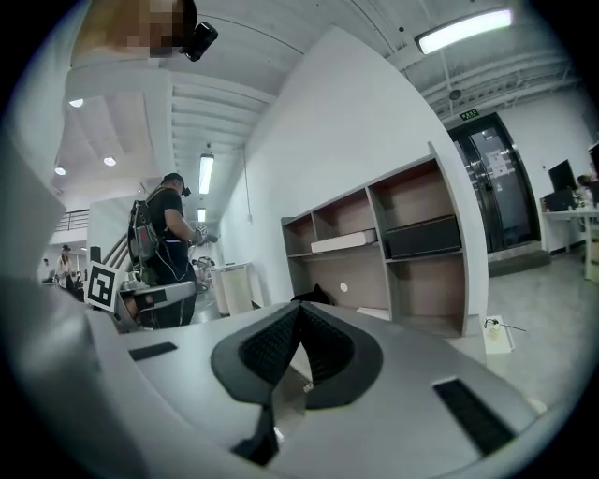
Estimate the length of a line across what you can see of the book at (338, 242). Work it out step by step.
Actual span ~ 28.3 cm
Edge pixels: (310, 248), (376, 235)
Span in pixels = sqrt((376 - 310)**2 + (248 - 235)**2) = 67 px
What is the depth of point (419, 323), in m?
0.429
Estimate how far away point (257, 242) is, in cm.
177.5
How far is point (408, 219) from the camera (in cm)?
47.0
